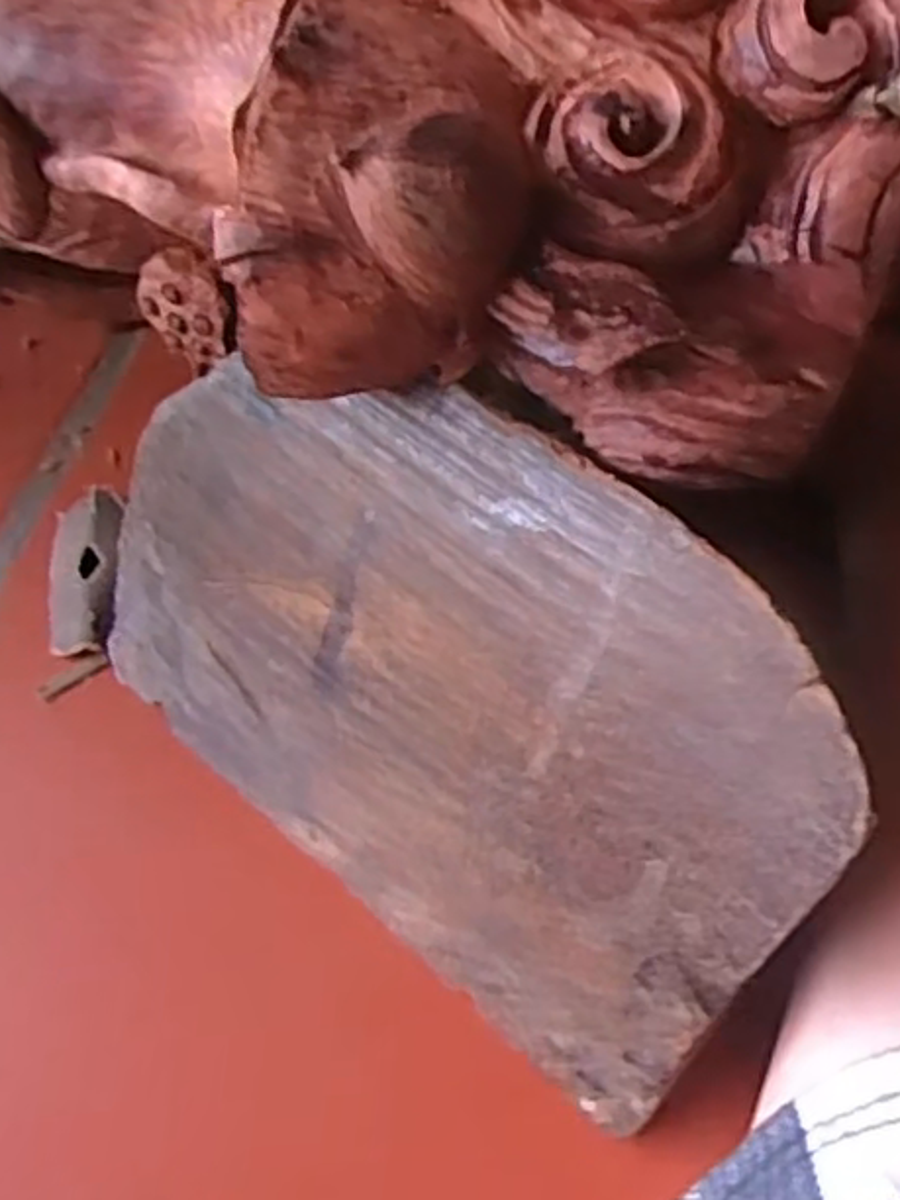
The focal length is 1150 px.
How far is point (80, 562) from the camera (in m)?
0.354
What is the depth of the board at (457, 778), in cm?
27.1
